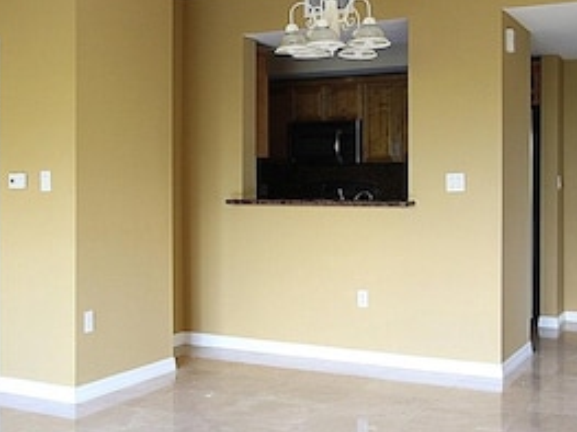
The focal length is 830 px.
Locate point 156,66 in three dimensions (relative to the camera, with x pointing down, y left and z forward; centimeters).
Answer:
(-93, 83, 517)

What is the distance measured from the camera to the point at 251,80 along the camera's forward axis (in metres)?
6.04

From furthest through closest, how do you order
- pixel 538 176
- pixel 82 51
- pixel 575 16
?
pixel 538 176
pixel 575 16
pixel 82 51

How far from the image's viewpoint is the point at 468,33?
17.0 ft

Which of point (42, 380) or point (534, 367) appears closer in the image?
point (42, 380)

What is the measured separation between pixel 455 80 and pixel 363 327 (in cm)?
172

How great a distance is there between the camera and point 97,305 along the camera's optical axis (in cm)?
468

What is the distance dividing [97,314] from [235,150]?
178cm

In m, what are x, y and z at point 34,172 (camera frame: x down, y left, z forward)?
(-0.25, 1.43, 4.62)

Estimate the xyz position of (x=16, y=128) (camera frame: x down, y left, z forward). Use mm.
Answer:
(-499, 1547, 4675)

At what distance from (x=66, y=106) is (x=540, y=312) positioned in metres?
4.48

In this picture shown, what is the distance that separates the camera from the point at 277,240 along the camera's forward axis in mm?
5845

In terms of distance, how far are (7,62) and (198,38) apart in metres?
1.72

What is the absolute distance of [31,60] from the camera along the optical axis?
461 cm

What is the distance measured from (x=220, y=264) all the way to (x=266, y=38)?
1692 millimetres

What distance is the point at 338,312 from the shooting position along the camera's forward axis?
5.65 meters

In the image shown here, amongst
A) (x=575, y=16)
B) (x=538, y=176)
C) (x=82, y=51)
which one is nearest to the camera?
(x=82, y=51)

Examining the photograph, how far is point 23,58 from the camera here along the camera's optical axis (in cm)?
464

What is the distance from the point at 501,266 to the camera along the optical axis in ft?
16.9

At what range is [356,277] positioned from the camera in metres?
5.59

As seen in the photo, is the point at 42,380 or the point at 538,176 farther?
the point at 538,176

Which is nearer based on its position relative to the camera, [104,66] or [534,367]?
[104,66]

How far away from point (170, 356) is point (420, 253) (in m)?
1.73
